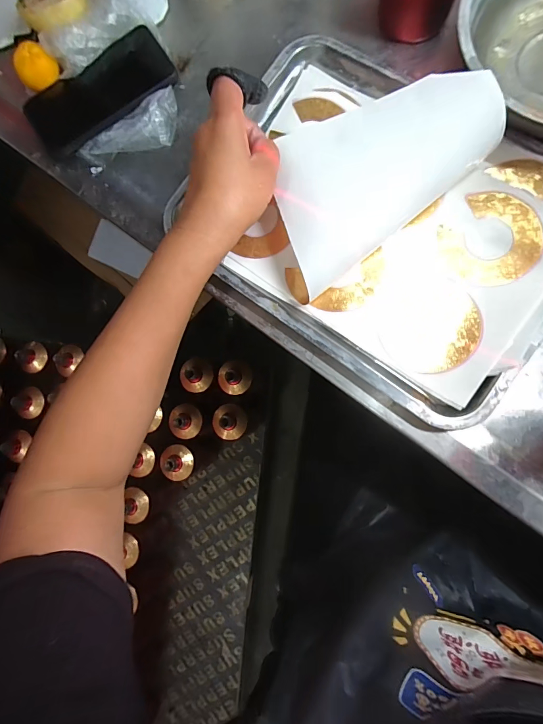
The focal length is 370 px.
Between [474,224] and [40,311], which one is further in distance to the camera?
[40,311]

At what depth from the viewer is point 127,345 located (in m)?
0.265

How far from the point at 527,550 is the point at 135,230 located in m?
0.535

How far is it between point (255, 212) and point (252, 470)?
0.770 metres

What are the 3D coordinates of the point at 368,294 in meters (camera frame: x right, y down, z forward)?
(0.089, -0.062, 0.336)

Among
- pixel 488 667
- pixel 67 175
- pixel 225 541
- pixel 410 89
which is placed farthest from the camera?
pixel 225 541

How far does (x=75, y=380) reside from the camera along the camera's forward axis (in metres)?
0.266

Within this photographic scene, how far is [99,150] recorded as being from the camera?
404mm

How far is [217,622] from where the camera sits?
0.922m

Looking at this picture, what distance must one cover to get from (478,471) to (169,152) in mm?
433

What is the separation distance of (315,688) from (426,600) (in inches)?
5.42

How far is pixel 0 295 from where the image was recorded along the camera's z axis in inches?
46.94

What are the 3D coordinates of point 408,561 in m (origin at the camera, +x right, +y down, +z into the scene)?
(0.116, 0.169, 0.310)

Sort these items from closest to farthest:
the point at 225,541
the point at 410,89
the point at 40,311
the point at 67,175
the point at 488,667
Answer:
1. the point at 488,667
2. the point at 410,89
3. the point at 67,175
4. the point at 225,541
5. the point at 40,311

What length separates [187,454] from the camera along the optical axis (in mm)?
784

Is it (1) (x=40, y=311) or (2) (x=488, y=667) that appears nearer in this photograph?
(2) (x=488, y=667)

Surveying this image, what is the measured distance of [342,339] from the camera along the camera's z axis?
0.328 m

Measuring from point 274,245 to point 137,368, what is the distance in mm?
176

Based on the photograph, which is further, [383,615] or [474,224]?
[474,224]

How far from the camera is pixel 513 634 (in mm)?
283

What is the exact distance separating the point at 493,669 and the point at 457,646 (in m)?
0.022

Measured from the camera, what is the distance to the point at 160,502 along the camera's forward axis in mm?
908

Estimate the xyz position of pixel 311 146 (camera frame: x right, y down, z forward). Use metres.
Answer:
(0.034, -0.183, 0.311)
